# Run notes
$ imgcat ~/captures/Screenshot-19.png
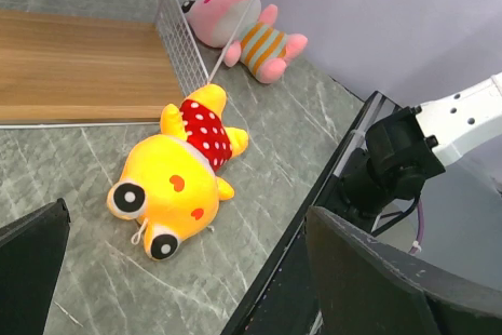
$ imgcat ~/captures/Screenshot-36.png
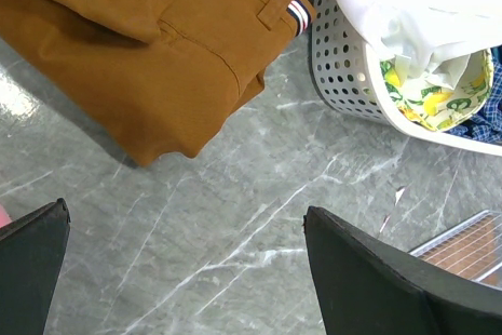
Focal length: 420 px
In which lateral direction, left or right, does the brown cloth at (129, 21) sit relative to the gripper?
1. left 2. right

1.

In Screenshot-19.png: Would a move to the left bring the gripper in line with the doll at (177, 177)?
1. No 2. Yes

2.

